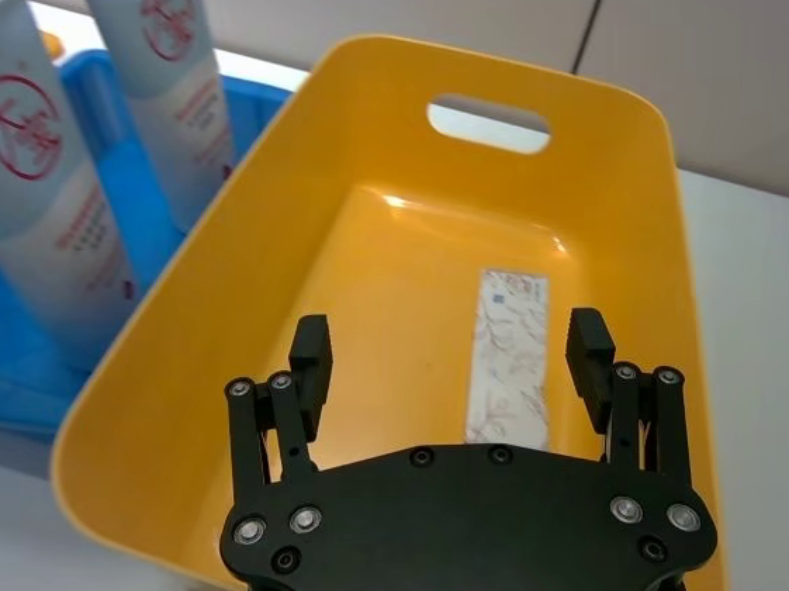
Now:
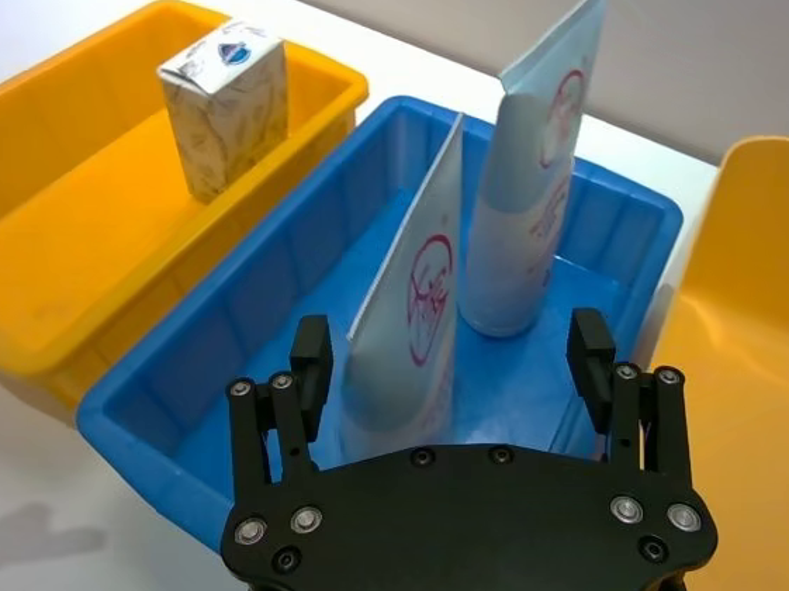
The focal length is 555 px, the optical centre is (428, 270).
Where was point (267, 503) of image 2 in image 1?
on the gripper
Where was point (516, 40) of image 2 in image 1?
[226, 9]
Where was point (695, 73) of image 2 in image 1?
[362, 18]
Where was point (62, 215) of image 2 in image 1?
out of view
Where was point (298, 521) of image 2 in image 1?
on the gripper
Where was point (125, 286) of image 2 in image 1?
out of view
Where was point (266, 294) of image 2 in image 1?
out of view
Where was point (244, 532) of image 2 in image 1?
on the gripper
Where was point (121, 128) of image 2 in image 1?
out of view
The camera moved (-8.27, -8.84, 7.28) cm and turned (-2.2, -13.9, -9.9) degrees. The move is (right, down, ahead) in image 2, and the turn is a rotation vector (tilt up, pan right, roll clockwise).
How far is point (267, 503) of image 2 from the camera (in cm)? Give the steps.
Same point in image 1: it moves with the camera, so can't triangulate
Estimated depth ≈ 11.3 cm
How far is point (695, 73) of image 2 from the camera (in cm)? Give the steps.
Same point in image 1: (362, 18)
Lens distortion: small
Corrected for the turn = (362, 18) rotated by (2.2, 13.9, 9.9) degrees = (544, -7)
Disparity in x = 544 − 695 = -151 px
Pixels from centre = 544 − 428 = 116 px
Depth = (focal length × move right − pixels from centre × move ahead) / disparity = (555 × (-8.27) − 116 × 7.28) / (-151) = (-4589.85 − 844.48) / (-151) = -5434.33 / (-151) = 36.0 cm
